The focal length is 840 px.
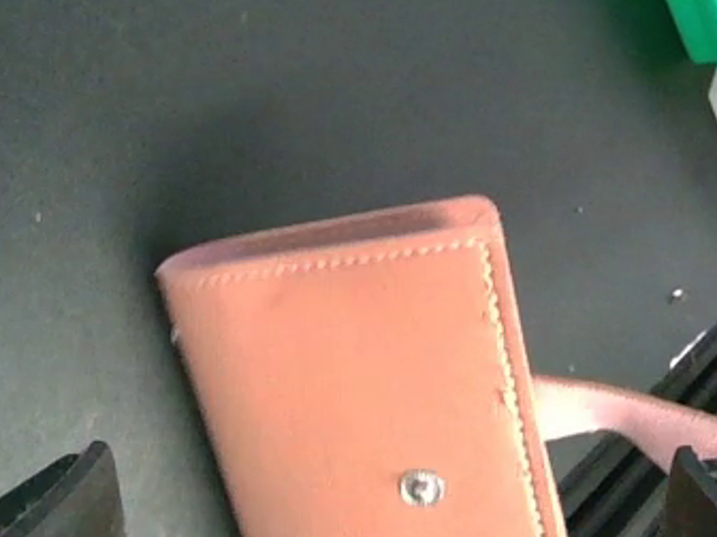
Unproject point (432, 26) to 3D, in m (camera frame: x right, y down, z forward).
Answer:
(0.023, -0.075, 0.253)

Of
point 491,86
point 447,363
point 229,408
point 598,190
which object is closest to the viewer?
point 447,363

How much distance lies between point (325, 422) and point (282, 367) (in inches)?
0.56

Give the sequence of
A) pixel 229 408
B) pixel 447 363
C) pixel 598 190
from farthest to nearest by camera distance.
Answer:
pixel 598 190, pixel 229 408, pixel 447 363

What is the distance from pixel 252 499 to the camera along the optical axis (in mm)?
188

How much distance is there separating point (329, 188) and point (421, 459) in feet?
0.277

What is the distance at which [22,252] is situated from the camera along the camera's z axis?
6.52 inches

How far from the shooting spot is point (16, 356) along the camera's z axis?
16.5 centimetres

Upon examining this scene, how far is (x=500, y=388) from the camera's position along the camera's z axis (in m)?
0.159

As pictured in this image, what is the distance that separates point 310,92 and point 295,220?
0.034 metres

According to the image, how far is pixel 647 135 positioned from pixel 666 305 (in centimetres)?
7.8

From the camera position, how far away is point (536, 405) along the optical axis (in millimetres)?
166

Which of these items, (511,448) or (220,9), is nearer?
(511,448)

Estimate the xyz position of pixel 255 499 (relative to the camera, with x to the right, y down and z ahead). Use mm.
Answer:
(-22, 50, 188)

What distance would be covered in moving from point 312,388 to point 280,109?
7.7 centimetres

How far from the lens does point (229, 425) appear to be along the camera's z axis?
184 mm

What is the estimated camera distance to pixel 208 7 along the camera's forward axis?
195 millimetres

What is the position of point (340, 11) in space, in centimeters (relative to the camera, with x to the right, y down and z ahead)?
(-0.5, -7.0, 22.5)

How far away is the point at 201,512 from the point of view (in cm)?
19.8

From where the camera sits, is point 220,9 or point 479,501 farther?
point 220,9

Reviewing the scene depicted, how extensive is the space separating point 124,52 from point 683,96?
29.4 cm

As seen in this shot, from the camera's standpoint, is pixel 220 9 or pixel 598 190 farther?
pixel 598 190

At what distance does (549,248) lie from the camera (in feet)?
0.999
